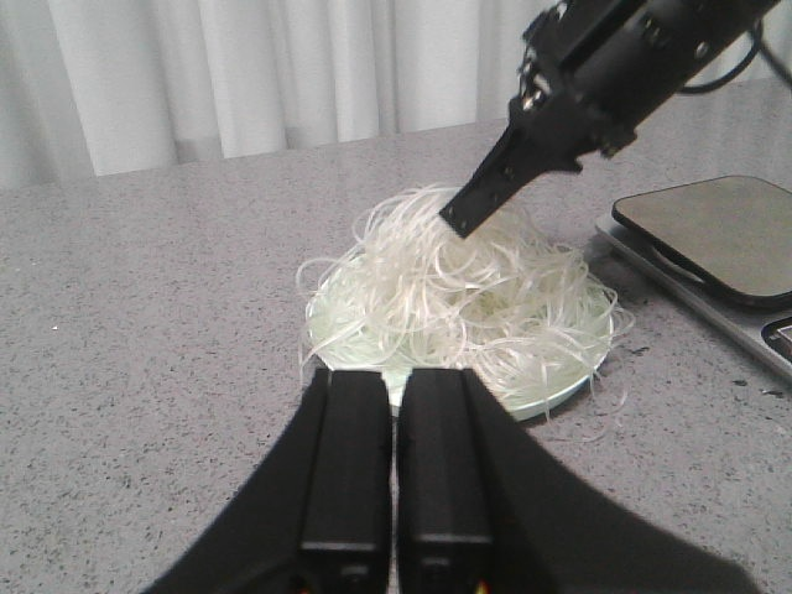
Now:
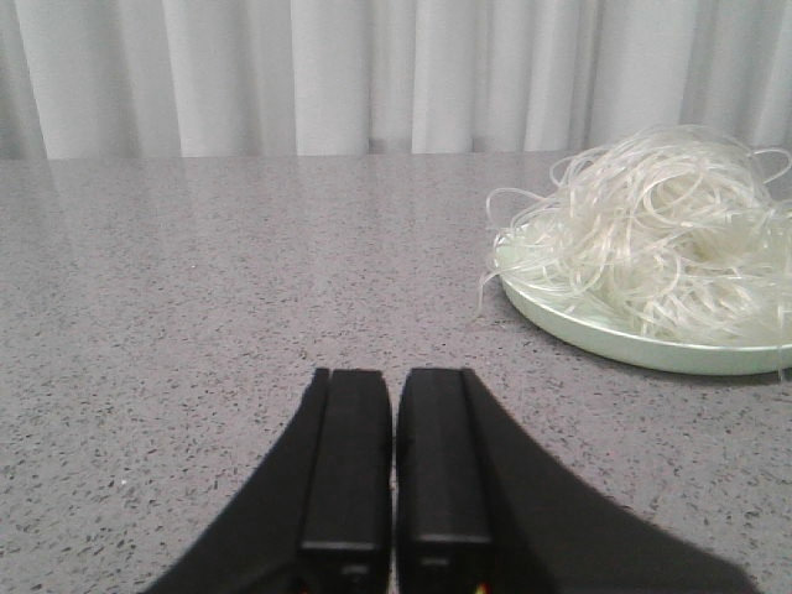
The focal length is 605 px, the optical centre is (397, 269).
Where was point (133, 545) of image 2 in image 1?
out of view
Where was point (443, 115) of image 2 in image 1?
[253, 110]
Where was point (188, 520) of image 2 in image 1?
out of view
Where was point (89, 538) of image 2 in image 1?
out of view
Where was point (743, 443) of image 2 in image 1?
hidden
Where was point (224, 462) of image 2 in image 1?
out of view
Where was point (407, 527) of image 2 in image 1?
on the gripper
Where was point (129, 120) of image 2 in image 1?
out of view
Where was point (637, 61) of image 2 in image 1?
[436, 44]
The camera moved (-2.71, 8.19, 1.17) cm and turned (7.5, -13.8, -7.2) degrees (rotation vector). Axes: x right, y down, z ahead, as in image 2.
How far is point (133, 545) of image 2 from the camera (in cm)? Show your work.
In image 1: out of view, so can't triangulate
Depth: about 19.4 cm
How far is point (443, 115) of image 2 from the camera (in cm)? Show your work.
In image 1: (253, 110)
Lens distortion: small
With the camera's turn undone = (253, 110) rotated by (-7.5, 13.8, 7.2) degrees = (418, 188)
Shift in y = 188 - 115 = 73 px
Pixels from centre = 188 - 269 = -81 px
Depth = (focal length * move down - pixels from centre * move ahead) / shift = (605 * 8.19 - (-81) * 1.17) / 73 = (4954.95 - (-94.77)) / 73 = 5049.72 / 73 = 69.2 cm
